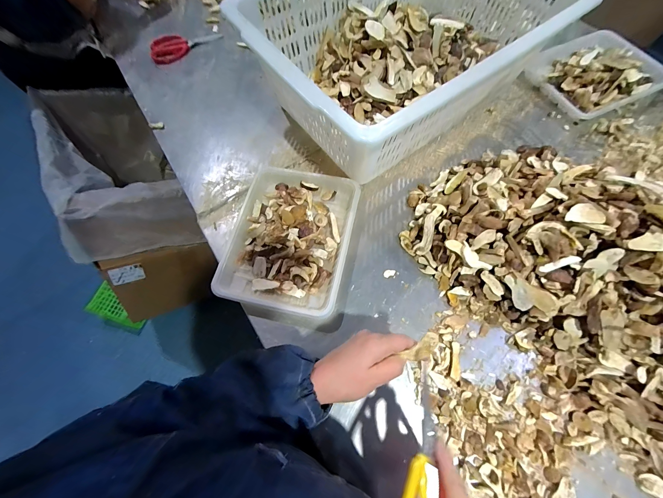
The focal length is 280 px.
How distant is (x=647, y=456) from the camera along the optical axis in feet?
1.204

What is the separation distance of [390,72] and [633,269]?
0.494 metres

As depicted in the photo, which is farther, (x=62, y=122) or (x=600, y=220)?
(x=62, y=122)

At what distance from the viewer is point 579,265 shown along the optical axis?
0.374 meters

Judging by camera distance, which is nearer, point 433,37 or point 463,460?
point 463,460

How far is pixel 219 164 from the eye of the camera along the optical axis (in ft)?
1.874

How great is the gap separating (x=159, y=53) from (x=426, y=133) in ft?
2.173

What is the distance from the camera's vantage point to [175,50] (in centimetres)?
68.3

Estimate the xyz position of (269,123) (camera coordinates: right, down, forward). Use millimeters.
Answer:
(-134, -271, 608)

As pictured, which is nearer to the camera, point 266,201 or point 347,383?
point 347,383

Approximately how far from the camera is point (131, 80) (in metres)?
0.645

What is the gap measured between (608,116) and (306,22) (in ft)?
2.166

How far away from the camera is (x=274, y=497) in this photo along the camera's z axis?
0.207 metres

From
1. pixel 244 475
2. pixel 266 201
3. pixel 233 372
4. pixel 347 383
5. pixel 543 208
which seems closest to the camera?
pixel 244 475

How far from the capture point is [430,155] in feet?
1.877

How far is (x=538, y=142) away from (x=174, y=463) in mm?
756

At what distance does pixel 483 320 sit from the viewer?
1.450 ft

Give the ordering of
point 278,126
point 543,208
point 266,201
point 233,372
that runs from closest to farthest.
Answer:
point 233,372 → point 543,208 → point 266,201 → point 278,126

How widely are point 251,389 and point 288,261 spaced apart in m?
0.202

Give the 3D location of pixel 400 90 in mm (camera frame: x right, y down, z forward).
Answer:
(139, -318, 563)

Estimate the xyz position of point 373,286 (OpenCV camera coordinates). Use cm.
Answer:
(7.0, 6.3, 47.3)

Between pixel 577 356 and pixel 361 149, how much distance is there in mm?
433

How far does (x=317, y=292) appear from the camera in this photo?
467 mm
